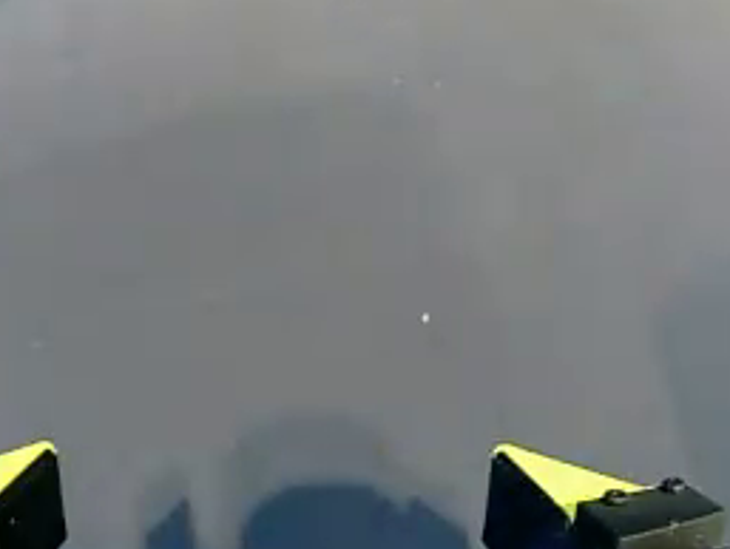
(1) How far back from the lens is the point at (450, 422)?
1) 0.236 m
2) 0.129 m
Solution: 1
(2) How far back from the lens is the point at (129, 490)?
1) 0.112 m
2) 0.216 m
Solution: 2
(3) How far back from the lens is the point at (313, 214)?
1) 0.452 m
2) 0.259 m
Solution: 2
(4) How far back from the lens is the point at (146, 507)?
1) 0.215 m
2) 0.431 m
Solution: 1
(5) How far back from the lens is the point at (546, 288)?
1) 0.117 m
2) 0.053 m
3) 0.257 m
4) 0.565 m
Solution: 3
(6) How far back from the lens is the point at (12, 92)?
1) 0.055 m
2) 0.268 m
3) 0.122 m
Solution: 2
